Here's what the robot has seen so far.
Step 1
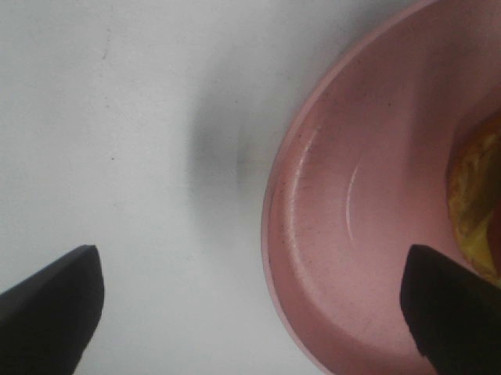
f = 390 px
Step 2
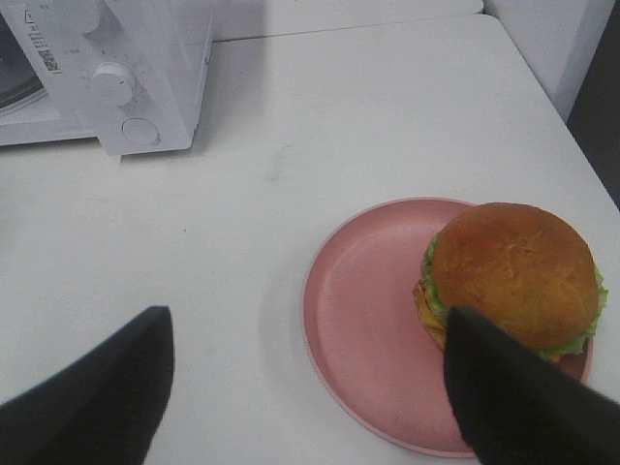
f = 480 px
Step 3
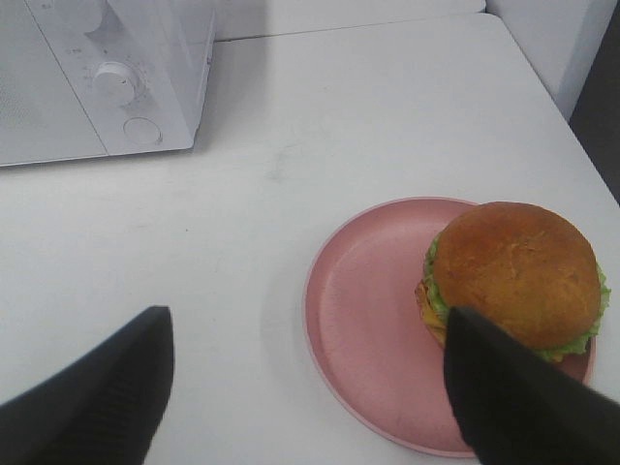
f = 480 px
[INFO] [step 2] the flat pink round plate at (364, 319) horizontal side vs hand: right
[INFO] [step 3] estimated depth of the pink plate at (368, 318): 15.0in
